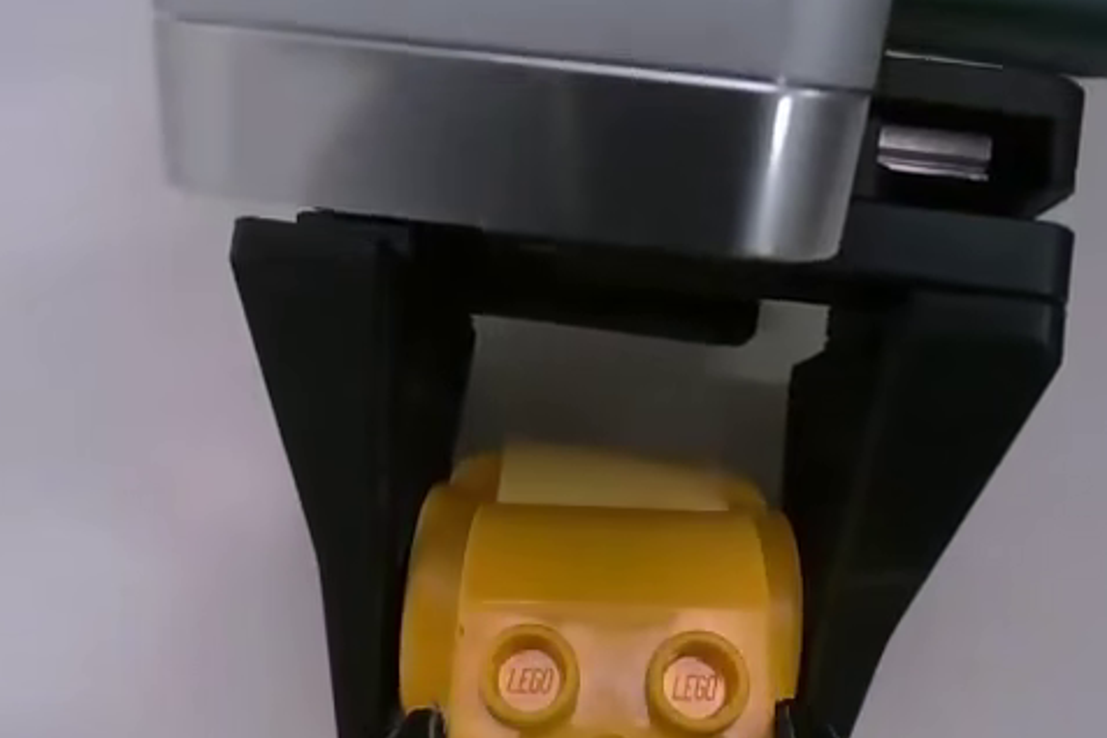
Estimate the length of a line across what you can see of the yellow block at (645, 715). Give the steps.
True size ≈ 3.2 cm
Endpoints: (446, 715), (771, 715)
Size in the image = 771 - 446 = 325 px
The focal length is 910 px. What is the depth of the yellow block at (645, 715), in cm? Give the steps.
Distance from the camera = focal length * true size / size in the image = 910 * 3.2 / 325 = 9.0 cm
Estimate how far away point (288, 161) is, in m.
0.068
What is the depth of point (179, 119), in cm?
6.8
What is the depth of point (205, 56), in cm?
6.6
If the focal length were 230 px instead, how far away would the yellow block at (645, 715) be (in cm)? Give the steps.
Distance from the camera = focal length * true size / size in the image = 230 * 3.2 / 325 = 2.3 cm
